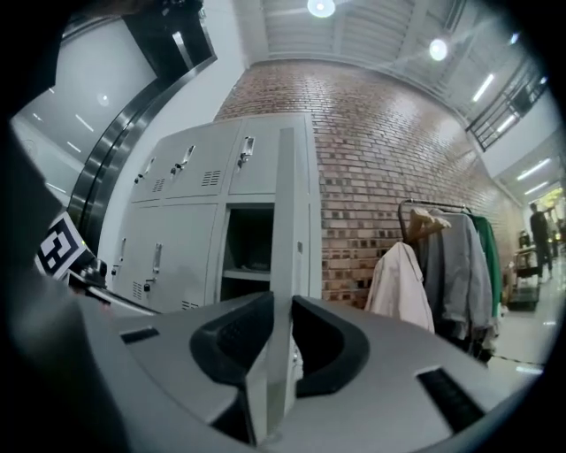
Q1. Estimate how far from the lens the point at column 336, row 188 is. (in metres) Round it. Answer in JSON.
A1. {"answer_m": 0.85}

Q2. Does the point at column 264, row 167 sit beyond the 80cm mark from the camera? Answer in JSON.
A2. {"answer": false}

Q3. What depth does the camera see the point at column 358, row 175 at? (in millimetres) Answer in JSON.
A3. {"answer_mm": 873}

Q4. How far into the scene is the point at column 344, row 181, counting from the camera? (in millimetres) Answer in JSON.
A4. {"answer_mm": 863}

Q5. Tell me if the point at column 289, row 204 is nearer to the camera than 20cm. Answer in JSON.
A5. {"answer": true}

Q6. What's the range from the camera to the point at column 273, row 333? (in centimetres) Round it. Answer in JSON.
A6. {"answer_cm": 10}

